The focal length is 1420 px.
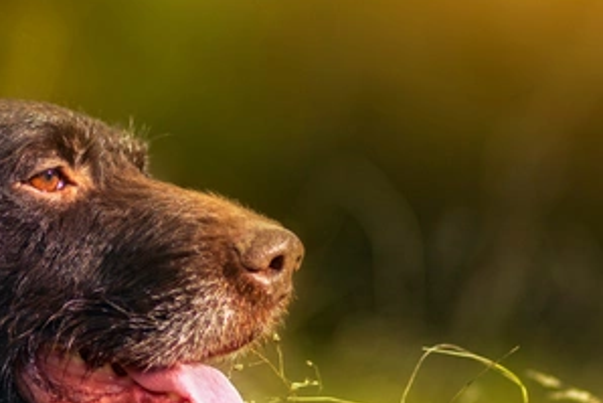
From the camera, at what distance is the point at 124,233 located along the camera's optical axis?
11.2ft

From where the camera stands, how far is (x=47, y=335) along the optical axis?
3.30 meters

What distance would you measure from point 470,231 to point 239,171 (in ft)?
5.34

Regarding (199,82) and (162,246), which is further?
(199,82)

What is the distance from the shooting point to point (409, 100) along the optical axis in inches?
396

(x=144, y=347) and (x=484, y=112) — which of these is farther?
(x=484, y=112)

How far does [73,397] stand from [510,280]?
5568mm

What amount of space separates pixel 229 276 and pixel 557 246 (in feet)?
20.1

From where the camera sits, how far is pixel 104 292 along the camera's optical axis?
3341mm

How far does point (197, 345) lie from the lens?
3.32 meters

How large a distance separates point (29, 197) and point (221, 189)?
6.24 metres

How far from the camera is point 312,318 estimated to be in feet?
30.8

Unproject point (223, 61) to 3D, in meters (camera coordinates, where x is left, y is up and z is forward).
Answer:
(0.54, 0.96, 9.76)

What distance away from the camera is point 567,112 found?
30.5 ft

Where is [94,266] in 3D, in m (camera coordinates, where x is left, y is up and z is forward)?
(0.50, -0.15, 3.36)

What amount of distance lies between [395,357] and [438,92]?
266 cm

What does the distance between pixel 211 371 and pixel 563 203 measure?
253 inches

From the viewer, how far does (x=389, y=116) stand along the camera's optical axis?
10.1 metres

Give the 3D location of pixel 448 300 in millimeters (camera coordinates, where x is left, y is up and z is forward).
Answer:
(-927, -630, 9055)

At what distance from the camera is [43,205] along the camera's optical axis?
11.3 feet

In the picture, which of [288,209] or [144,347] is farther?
[288,209]
